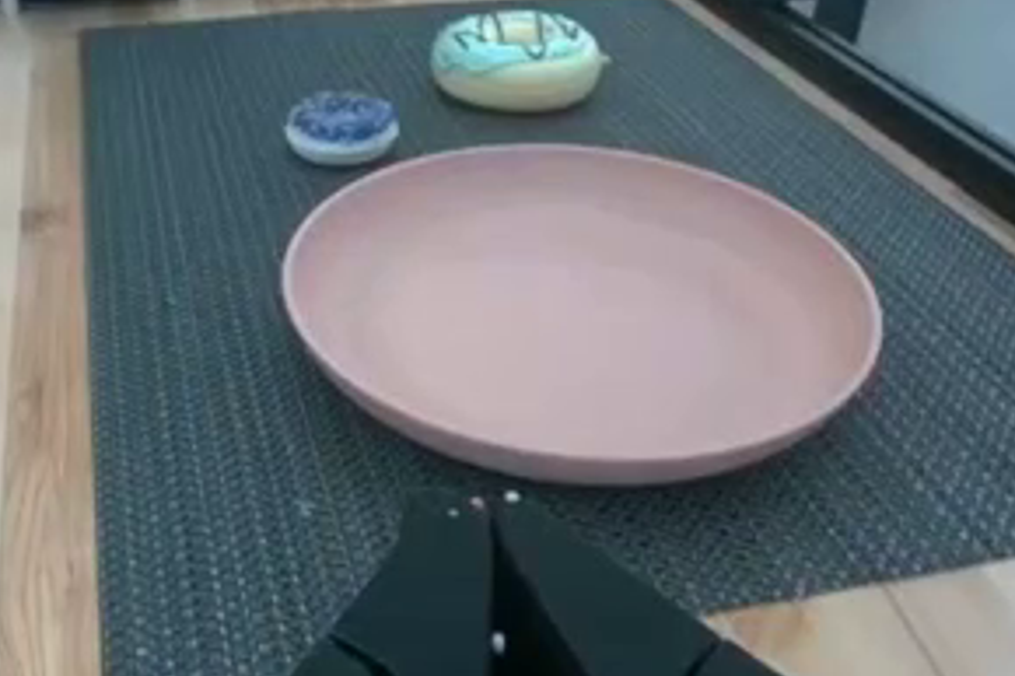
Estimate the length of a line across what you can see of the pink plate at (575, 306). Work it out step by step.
Real size ≈ 18.8 cm
Edges: (286, 295), (880, 335)
Apparent size = √((880 − 286)² + (335 − 295)²) = 595 px
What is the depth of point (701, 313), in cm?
39.9
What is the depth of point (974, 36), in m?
2.703
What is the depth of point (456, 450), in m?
0.317
